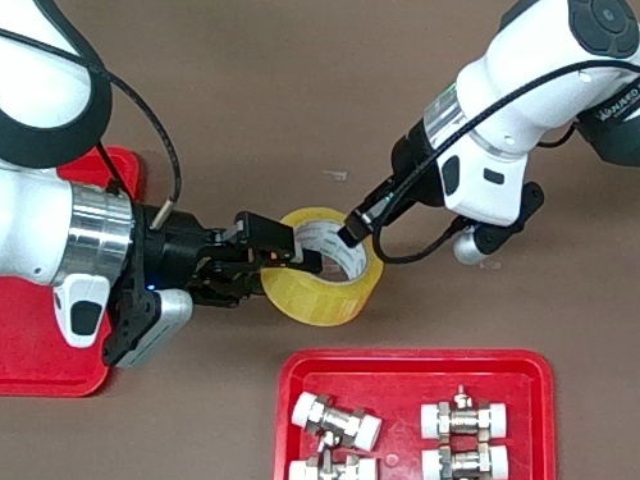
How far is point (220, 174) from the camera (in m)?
1.148
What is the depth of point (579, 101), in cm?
62.6
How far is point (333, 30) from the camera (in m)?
1.225
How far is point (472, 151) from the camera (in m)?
0.673
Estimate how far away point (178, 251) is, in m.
0.711
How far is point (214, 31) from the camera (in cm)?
122.2
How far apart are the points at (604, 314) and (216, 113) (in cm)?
60.6
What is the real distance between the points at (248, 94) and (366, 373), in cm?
43.8
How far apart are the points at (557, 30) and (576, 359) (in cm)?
56.5
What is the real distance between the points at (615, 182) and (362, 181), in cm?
34.6
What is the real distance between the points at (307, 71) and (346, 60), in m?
0.057
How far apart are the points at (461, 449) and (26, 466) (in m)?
0.534
